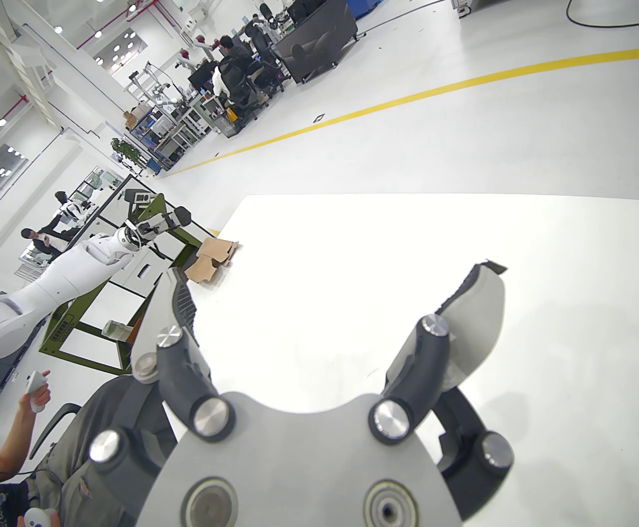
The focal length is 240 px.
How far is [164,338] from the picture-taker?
0.249ft

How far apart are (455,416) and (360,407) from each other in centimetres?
3.7

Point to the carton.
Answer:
(213, 257)

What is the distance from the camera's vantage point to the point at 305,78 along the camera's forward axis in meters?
3.31

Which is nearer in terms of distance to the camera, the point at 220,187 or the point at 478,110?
the point at 478,110

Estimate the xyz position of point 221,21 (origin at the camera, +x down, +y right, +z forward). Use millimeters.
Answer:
(-4997, -2055, 4931)

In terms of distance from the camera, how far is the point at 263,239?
637mm

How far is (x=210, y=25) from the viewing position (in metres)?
5.02

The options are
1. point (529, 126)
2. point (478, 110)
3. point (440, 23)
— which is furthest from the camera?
point (440, 23)

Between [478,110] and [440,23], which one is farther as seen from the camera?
[440,23]

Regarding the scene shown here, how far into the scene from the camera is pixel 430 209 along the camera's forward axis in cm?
39.1

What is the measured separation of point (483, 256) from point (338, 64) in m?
3.76

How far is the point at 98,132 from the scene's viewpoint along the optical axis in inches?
170.13

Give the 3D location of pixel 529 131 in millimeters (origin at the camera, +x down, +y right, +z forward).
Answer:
(-560, 1032, 1060)

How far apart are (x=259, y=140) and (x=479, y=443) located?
3.27 meters

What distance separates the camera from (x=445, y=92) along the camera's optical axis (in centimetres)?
160.2

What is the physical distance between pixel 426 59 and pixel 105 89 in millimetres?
4828

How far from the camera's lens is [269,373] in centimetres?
39.7
